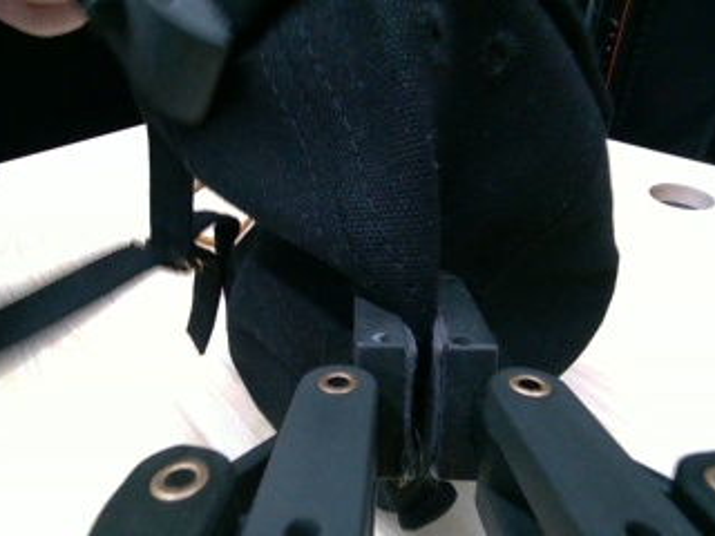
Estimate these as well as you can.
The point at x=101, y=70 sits 1.093 m from the camera.
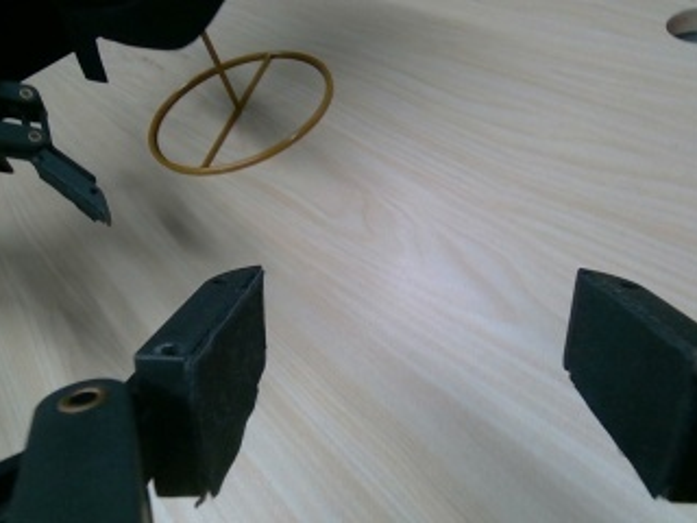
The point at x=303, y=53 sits 0.428 m from the camera.
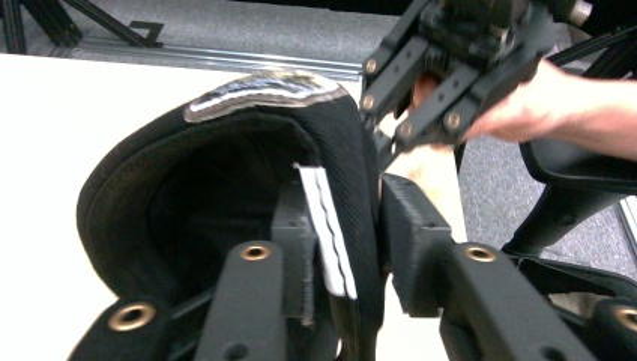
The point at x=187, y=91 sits 0.364 m from the camera.
